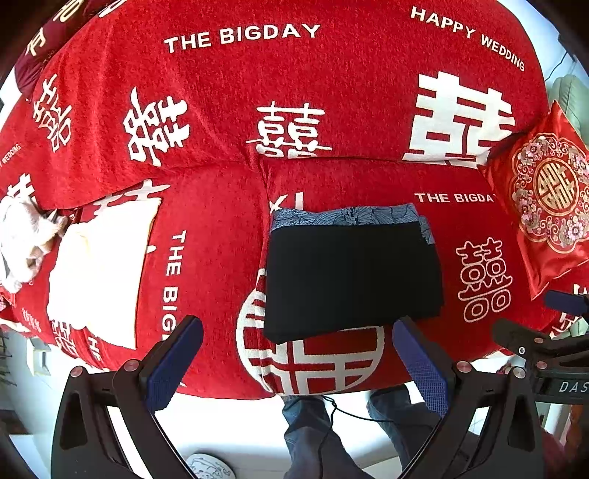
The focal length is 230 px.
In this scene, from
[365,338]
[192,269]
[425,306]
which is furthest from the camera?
[192,269]

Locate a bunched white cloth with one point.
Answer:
(22,243)

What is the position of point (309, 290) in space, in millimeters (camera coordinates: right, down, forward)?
(20, 57, 327)

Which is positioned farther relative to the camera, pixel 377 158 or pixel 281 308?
pixel 377 158

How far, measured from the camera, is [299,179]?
0.490m

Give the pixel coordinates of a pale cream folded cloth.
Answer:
(99, 273)

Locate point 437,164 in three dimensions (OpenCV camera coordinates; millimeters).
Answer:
(367, -224, 474)

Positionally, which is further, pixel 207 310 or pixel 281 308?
pixel 207 310

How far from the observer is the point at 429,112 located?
0.370 meters

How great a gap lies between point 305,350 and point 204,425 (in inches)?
33.46

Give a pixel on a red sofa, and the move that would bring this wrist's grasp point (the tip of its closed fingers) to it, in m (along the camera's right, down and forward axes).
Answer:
[331,92], offset (0.071, -0.345, 0.231)

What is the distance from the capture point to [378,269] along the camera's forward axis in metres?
0.324

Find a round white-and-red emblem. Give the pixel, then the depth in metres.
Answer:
(313, 365), 0.353 metres

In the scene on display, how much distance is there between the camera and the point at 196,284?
1.327ft

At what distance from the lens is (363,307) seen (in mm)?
313

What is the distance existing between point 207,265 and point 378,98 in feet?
1.587

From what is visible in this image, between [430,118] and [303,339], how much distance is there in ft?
1.747

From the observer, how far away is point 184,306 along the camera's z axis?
1.278 ft

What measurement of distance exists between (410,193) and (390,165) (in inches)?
3.47

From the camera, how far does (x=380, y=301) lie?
31.0 cm

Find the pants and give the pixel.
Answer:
(350,273)

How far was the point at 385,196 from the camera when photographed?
1.459 feet
